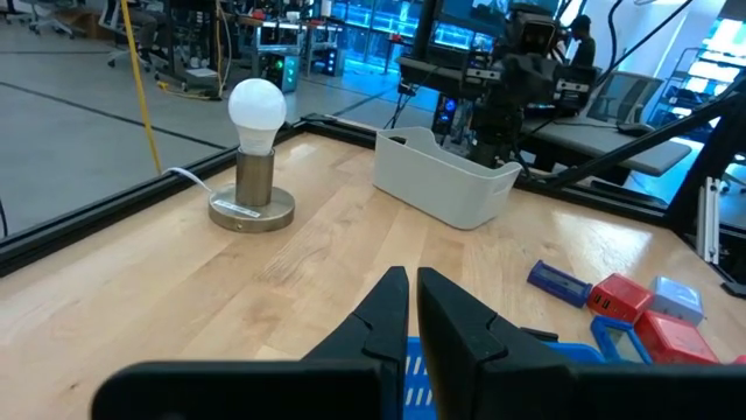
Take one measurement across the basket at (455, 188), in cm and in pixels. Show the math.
Actual size ≈ 20.7 cm
Opposite edges: (376, 153), (505, 202)
Size in the image = √((505 − 376)² + (202 − 153)²) = 138 px
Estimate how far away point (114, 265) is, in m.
0.325
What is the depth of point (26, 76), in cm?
354.0
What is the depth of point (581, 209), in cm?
70.1
